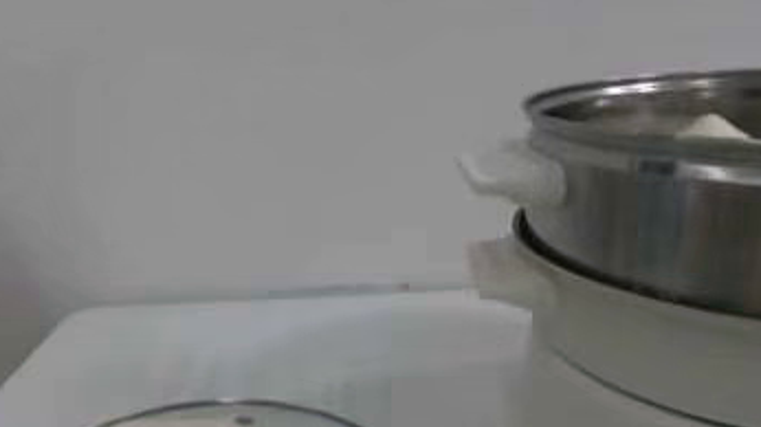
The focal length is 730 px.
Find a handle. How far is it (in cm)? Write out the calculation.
Location: (509, 172)
Edge pixels: (462, 173), (564, 173)
Apparent span = 564 - 462 = 102 px
Physical span ≈ 5.2 cm
Depth = focal length × physical span / apparent span = 730 × 5.2 / 102 = 37.2 cm
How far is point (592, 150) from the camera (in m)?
0.334
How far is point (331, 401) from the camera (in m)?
0.551
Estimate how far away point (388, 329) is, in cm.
66.5
